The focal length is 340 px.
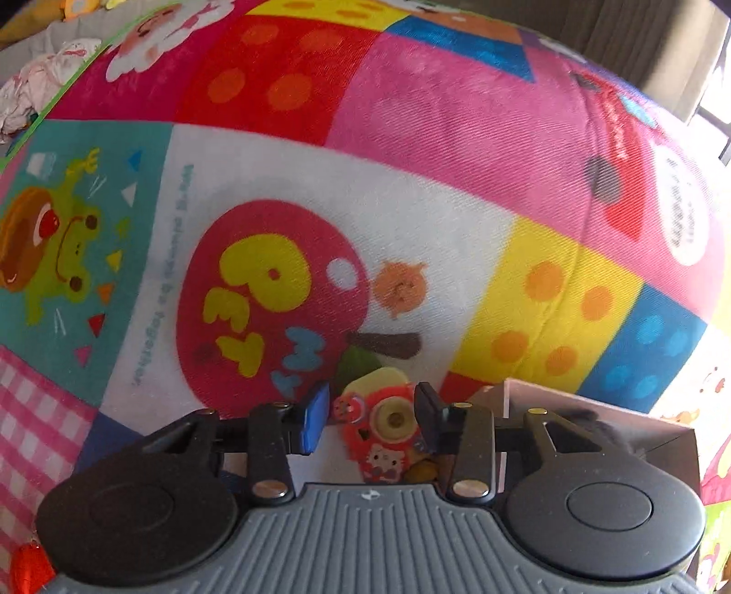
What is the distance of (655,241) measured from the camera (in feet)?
0.508

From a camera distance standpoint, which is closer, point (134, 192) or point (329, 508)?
point (329, 508)

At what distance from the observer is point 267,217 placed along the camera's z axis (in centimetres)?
17.0

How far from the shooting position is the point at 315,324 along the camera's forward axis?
0.187m

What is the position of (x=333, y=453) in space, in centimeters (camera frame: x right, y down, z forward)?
(-1.9, 7.5, 16.3)

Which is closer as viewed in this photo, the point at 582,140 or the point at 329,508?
the point at 329,508

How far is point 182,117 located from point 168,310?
0.120 metres

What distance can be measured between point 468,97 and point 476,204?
0.201 ft

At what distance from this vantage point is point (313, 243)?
0.564 ft

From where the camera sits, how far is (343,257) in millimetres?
173

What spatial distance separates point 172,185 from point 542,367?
251 mm

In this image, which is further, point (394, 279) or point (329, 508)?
point (394, 279)

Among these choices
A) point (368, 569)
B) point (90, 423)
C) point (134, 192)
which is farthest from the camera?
point (134, 192)

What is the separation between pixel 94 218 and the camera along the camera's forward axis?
0.574 feet

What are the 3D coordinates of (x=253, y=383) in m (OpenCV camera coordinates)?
(-0.068, 0.044, 0.187)

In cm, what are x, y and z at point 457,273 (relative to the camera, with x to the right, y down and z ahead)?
(4.4, -1.8, 16.9)

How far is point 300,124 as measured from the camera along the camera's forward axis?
0.154 m

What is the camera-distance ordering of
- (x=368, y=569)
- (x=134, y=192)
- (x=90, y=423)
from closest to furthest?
(x=368, y=569)
(x=90, y=423)
(x=134, y=192)

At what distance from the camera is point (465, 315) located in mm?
177

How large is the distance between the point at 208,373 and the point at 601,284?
23.7 centimetres

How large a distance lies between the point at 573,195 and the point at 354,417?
0.546 feet

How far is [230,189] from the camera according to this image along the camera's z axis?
0.167m
